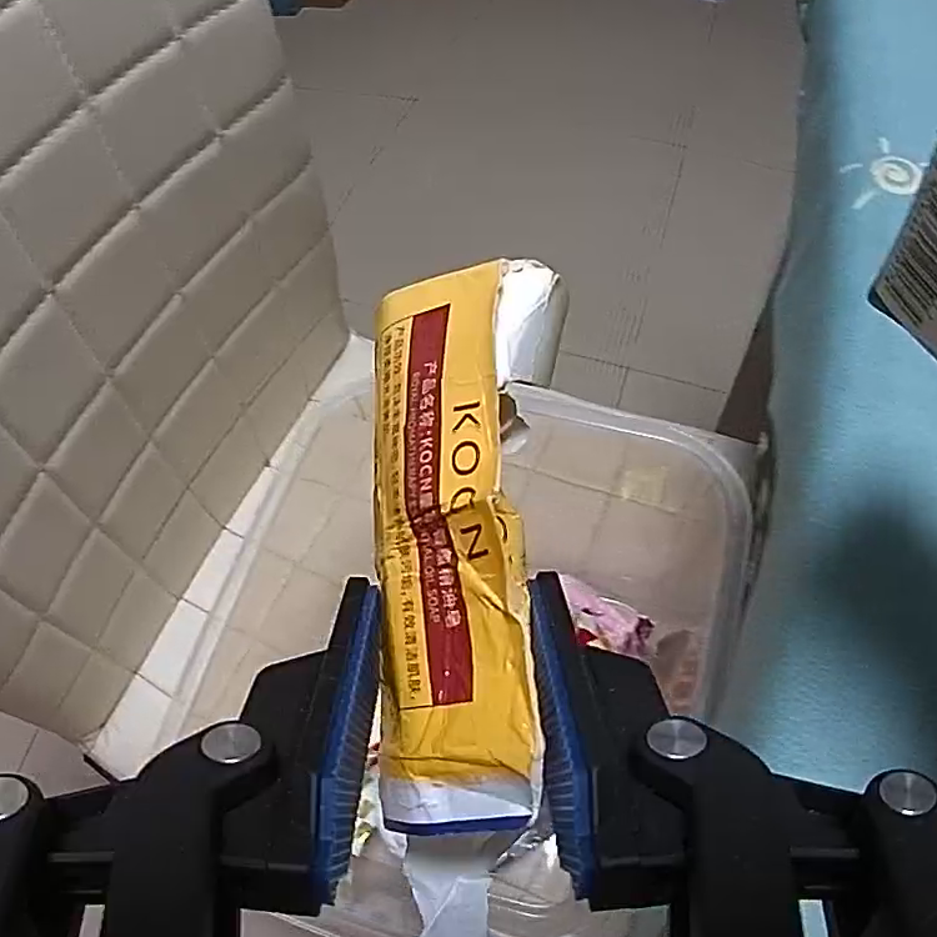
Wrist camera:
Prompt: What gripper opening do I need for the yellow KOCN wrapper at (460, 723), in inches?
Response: about 0.8 in

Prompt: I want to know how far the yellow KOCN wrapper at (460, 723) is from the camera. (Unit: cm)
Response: about 9.3 cm

